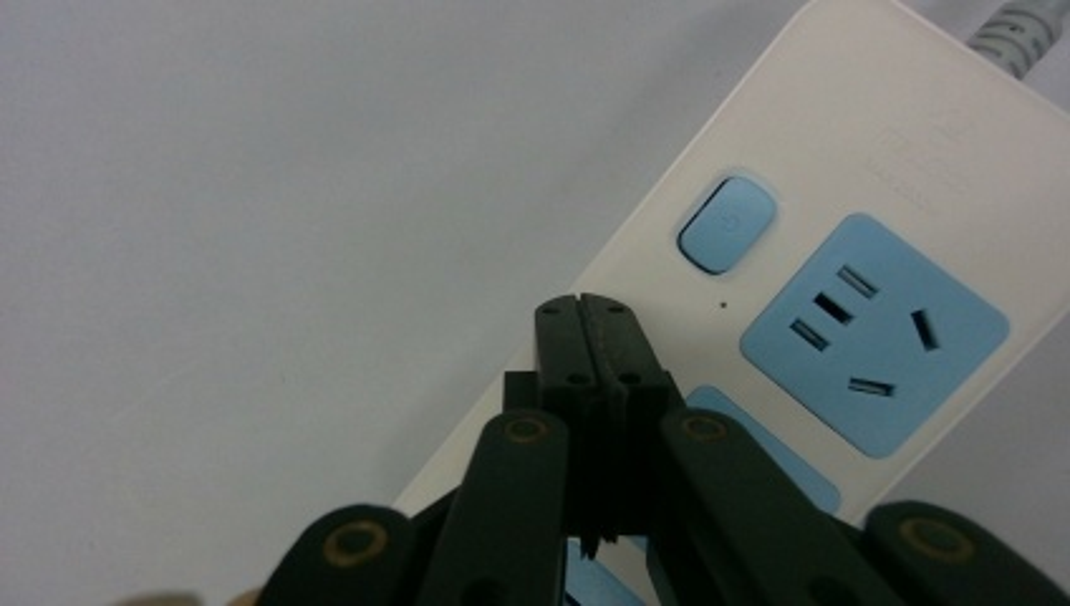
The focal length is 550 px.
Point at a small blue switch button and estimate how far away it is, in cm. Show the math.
Pixel: (730, 220)
Edge pixels: (695, 264), (760, 186)
Span in the image = √((760 − 695)² + (264 − 186)²) = 102 px
True span ≈ 1.8 cm
Depth = focal length × true span ÷ span in the image = 550 × 1.8 ÷ 102 = 9.7 cm
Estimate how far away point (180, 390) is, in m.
0.16
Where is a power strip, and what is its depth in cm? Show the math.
Pixel: (831, 261)
Edge pixels: (711, 121), (1009, 367)
Span in the image = √((1009 − 711)² + (367 − 121)²) = 386 px
True span ≈ 6.9 cm
Depth = focal length × true span ÷ span in the image = 550 × 6.9 ÷ 386 = 9.8 cm
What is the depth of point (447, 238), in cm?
14.6
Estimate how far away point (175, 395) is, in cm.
16.3
